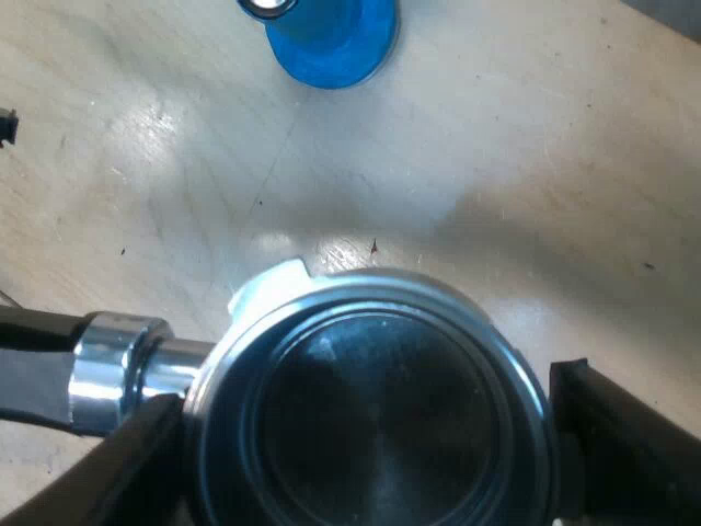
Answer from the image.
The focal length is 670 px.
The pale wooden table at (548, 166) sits 25 centimeters from the camera.
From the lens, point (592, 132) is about 24 centimeters away.
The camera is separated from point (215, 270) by 29 centimeters.
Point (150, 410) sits 10 centimeters from the camera.
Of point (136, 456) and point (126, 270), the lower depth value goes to point (136, 456).
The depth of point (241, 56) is 27 centimeters.
